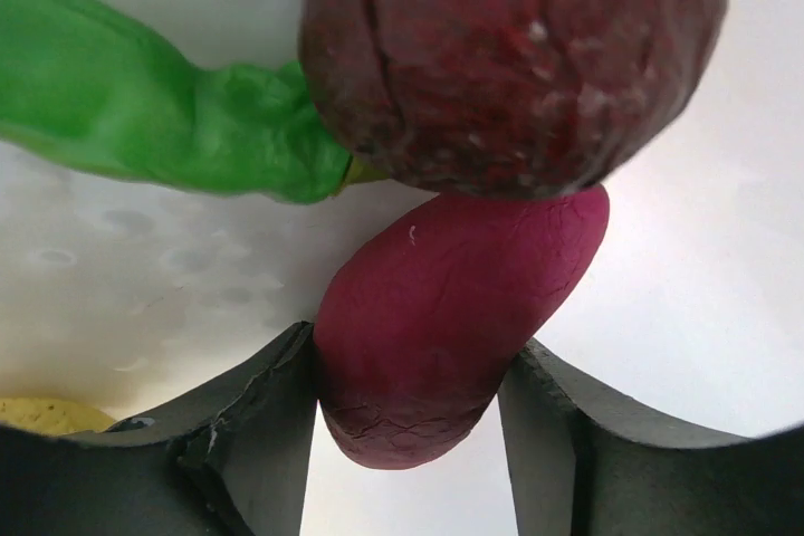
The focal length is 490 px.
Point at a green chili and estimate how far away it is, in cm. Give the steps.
Position in the image: (135, 123)
Edges: (117, 178), (154, 31)
Size in the image = √((154 - 117)² + (178 - 31)²) = 152 px
Real size ≈ 2.5 cm
Distance from the camera = focal length · real size / size in the image = 490 · 2.5 / 152 = 8.1 cm
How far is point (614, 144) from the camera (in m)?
0.085
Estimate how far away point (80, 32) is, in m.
0.070
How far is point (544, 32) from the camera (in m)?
0.071
